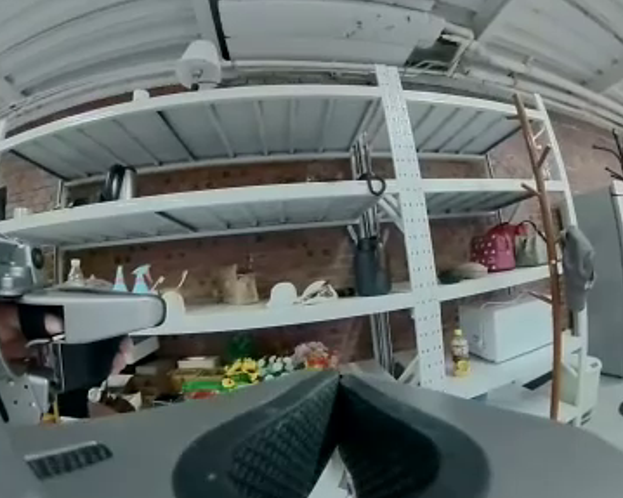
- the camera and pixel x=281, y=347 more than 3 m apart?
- no
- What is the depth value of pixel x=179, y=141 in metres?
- 1.22 m
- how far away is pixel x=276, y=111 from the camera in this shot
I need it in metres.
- 1.09 m
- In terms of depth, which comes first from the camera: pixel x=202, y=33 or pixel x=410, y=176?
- pixel x=410, y=176
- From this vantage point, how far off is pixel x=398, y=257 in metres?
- 1.56 m
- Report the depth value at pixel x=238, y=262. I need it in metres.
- 1.51 m
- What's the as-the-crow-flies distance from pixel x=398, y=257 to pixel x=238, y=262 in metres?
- 0.96 m
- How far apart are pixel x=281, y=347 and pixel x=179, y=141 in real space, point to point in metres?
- 1.24 m
